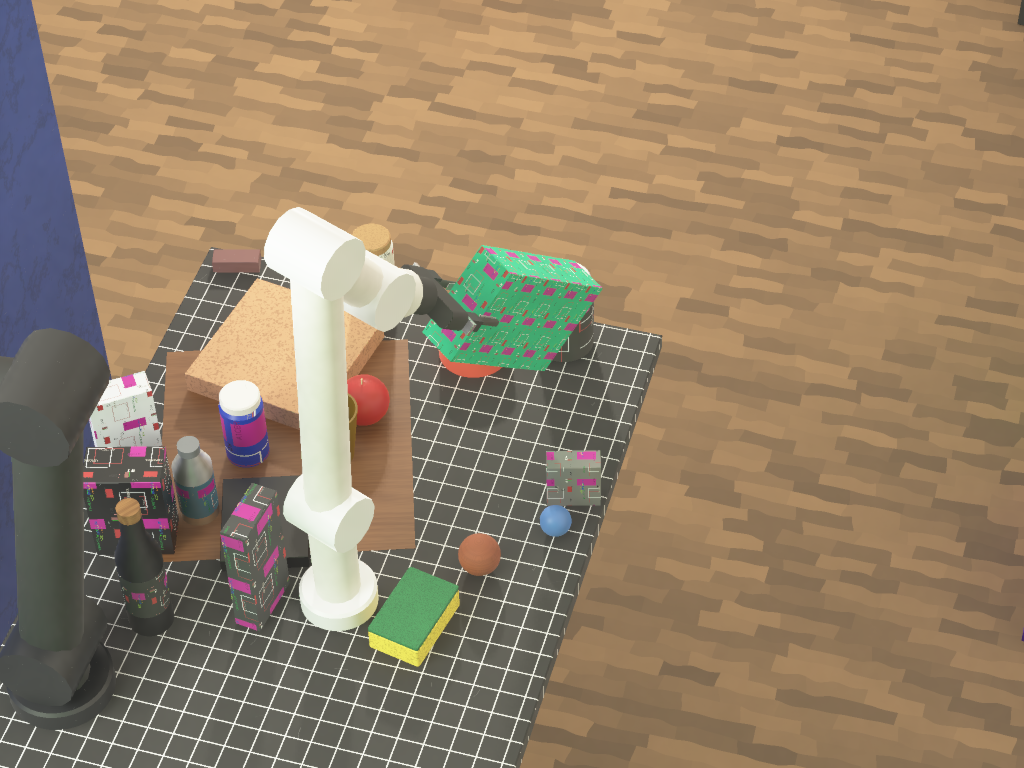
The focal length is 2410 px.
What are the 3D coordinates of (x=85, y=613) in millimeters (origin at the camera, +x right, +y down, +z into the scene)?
(-536, 288, 3034)

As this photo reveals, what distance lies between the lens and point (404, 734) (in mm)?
3055

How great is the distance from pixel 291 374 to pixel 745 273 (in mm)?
1303

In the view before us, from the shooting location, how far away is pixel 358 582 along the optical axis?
315.4cm

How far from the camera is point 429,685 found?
3.105 metres

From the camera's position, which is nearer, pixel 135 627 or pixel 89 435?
pixel 135 627

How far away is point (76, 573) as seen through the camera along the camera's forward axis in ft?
9.477

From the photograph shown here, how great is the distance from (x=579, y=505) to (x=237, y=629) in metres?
0.496

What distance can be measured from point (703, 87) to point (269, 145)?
872 mm

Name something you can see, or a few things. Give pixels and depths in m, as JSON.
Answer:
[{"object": "bottle", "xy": [195, 483], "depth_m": 3.223}, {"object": "ball", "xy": [479, 554], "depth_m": 3.182}]

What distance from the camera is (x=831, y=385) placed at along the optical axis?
428.4 cm

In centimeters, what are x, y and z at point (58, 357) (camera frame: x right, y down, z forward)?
(-49.5, -2.9, 263.5)

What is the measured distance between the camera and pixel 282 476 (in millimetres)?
3314

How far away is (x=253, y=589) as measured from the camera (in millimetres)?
3099

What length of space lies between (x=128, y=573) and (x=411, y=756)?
16.85 inches

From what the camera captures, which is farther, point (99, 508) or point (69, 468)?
point (99, 508)

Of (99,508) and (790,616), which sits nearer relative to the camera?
(99,508)

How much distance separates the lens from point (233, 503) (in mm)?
3284
